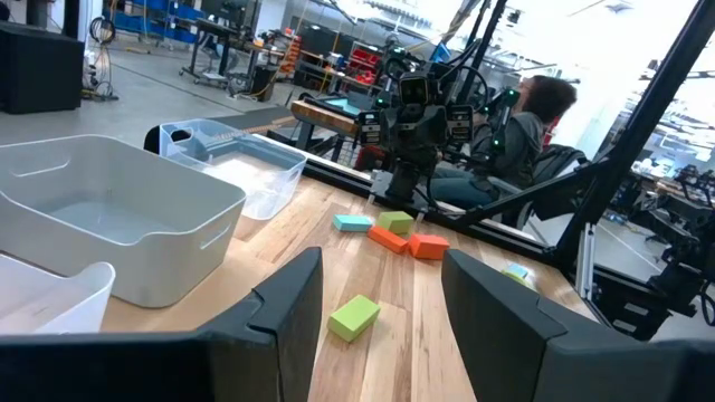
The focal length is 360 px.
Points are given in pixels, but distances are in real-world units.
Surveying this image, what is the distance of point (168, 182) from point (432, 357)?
0.34 m

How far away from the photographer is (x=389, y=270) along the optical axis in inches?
19.72

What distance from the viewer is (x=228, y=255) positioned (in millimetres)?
410

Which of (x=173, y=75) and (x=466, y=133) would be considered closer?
(x=466, y=133)

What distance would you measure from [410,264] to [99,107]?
3.91 meters

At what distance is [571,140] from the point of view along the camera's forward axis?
4144mm

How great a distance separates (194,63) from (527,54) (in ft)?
13.23

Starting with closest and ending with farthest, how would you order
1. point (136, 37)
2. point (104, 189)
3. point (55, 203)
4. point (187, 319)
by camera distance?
point (187, 319) → point (55, 203) → point (104, 189) → point (136, 37)

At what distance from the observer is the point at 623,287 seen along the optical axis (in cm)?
70.8

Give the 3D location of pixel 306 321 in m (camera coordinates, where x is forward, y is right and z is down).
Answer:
(0.083, -0.012, 0.027)

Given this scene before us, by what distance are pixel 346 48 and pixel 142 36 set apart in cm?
254.8

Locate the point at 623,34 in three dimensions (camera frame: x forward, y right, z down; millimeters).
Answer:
(3797, 2802, -1811)

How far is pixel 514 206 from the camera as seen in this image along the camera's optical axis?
2.363ft

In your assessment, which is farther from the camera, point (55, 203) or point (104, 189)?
point (104, 189)

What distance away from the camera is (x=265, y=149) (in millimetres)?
766

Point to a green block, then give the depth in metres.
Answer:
[354, 316], 0.358 metres

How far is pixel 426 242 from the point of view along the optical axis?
563mm

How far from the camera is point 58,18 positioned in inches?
126.77
